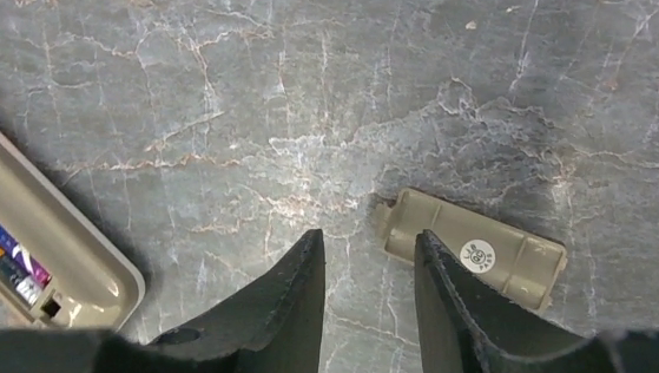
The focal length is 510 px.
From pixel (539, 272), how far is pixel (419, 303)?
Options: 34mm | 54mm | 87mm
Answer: 54mm
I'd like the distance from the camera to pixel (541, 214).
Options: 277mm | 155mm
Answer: 155mm
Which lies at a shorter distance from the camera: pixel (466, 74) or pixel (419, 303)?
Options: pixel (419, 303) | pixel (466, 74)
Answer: pixel (419, 303)
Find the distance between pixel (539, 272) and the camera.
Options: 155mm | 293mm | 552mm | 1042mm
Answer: 155mm
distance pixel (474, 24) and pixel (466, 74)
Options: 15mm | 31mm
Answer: 15mm
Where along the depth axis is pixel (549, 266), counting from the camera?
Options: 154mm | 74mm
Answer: 154mm
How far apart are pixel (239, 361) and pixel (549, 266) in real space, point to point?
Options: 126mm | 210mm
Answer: 126mm
